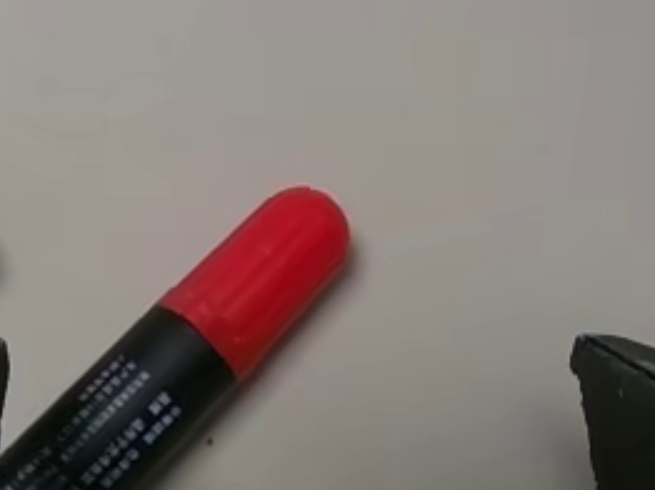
### What's the distance to the red cap from the camera position?
Options: 7 cm | 15 cm
15 cm

